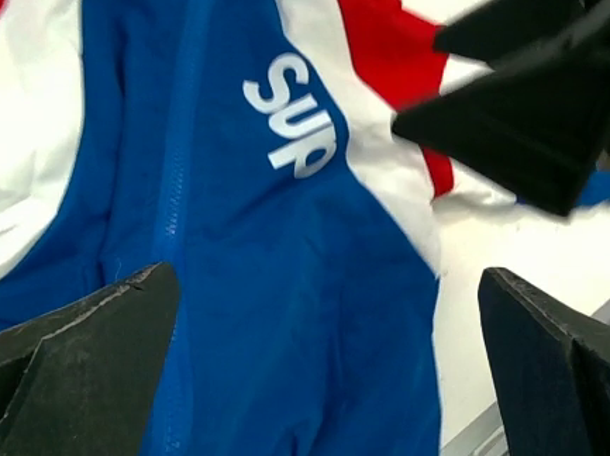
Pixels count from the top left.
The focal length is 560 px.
Question: How far off is point (189, 396) from whoever took this picture, in cm? Format: JSON
Answer: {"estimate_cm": 25.7}

Question: For this photo, is point (221, 370) or point (59, 424) closer to the camera? Format: JSON
Answer: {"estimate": "point (59, 424)"}

Question: Not the pixel distance, the real one: how far is point (578, 437) from point (221, 370), in cm? Format: JSON
Answer: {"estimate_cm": 21.5}

Question: Which object lies further away from the lens, point (578, 437) or point (416, 178)? Format: JSON
Answer: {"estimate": "point (416, 178)"}

Question: So how far away from us is point (144, 248) in this picture, in cm? Format: JSON
Answer: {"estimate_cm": 29.2}

Question: Point (189, 396) to point (416, 178), how far, in cm? Format: JSON
Answer: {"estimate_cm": 23.0}

Question: Has point (430, 228) got more than 20 centimetres of space between it and the camera? Format: JSON
Answer: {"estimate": true}

